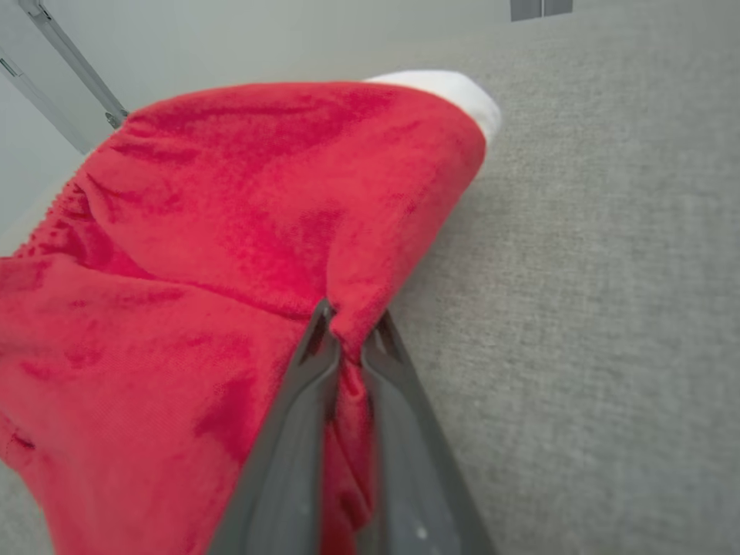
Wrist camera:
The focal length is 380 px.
The camera's distance to the point at (260, 21) is greater than its distance to the point at (617, 260) by 0.52 meters.
From the viewpoint of this photo, the point at (104, 56) is 0.82 meters away.
The real-world distance between the point at (528, 301) and the point at (675, 80) is approximately 0.11 meters.
The point at (722, 71) sits 0.14 meters from the camera.
Looking through the camera, the point at (528, 301) is about 0.11 meters away.
In camera coordinates, the point at (59, 319) has a depth of 0.12 meters.
